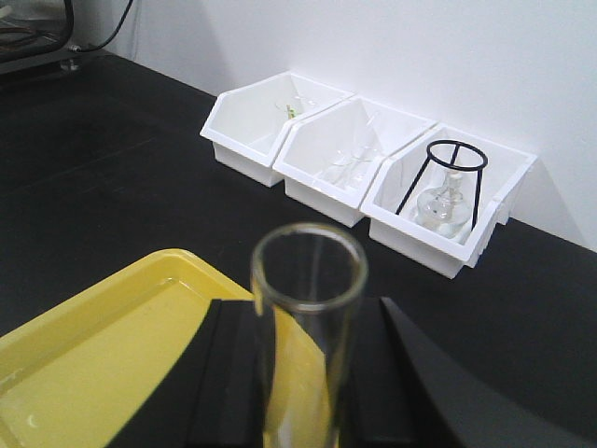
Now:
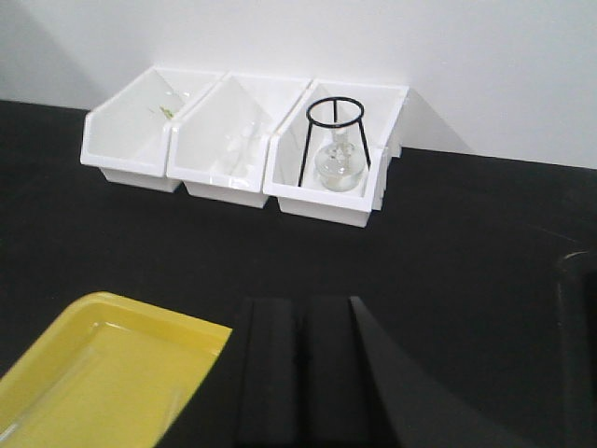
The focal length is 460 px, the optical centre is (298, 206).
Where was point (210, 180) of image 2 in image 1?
[312, 183]
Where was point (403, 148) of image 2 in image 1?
[510, 218]
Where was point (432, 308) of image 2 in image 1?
[506, 382]
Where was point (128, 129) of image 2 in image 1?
[249, 119]
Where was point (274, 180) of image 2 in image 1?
[374, 202]
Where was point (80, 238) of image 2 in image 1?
[177, 199]
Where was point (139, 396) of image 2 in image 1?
hidden
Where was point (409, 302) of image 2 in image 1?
[482, 368]
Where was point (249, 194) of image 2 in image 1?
[344, 209]
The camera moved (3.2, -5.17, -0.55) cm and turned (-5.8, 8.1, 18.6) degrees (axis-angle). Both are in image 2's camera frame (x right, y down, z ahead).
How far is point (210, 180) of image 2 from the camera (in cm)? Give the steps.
Match in image 1: (312, 183)
Lens distortion: small
Corrected for the turn = (312, 183) rotated by (5.8, -8.1, -18.6) degrees = (232, 144)
Parallax in y = 144 - 180 = -36 px
Pixels from centre = 144 - 206 = -62 px
Depth = (focal length * move down - pixels from centre * move ahead) / parallax = (460 * (-5.17) - (-62) * (-0.55)) / (-36) = (-2378.2 - 34.1) / (-36) = -2412.3 / (-36) = 67.0 cm
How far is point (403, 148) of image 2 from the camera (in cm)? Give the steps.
Match in image 1: (510, 218)
Lens distortion: small
Corrected for the turn = (510, 218) rotated by (5.8, -8.1, -18.6) degrees = (424, 117)
Parallax in y = 117 - 148 = -31 px
Pixels from centre = 117 - 206 = -89 px
Depth = (focal length * move down - pixels from centre * move ahead) / parallax = (460 * (-5.17) - (-89) * (-0.55)) / (-31) = (-2378.2 - 48.95) / (-31) = -2427.15 / (-31) = 78.3 cm
